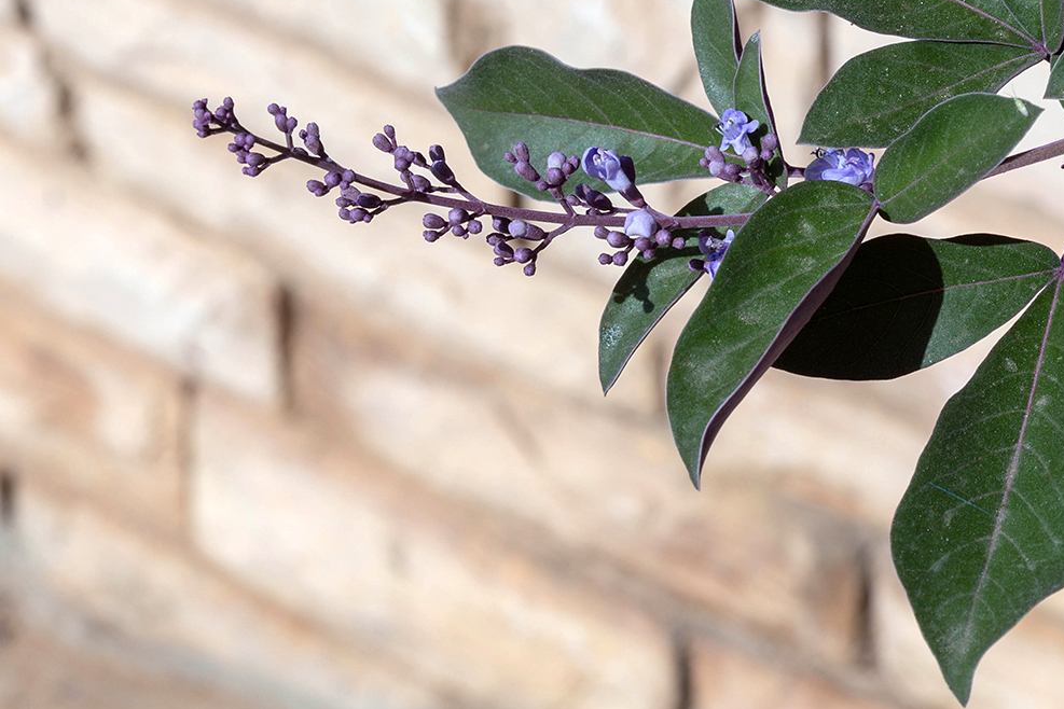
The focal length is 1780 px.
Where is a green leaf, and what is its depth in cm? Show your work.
Location: (998, 492)
Edges: (949, 686), (1061, 282)
Span in pixels = √((1061 - 949)² + (686 - 282)²) = 419 px
Actual span ≈ 6.0 cm
Depth = focal length · actual span / span in pixels = 1780 · 6.0 / 419 = 25.5 cm
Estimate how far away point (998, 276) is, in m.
0.268
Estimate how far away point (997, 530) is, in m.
0.253
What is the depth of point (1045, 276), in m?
0.270
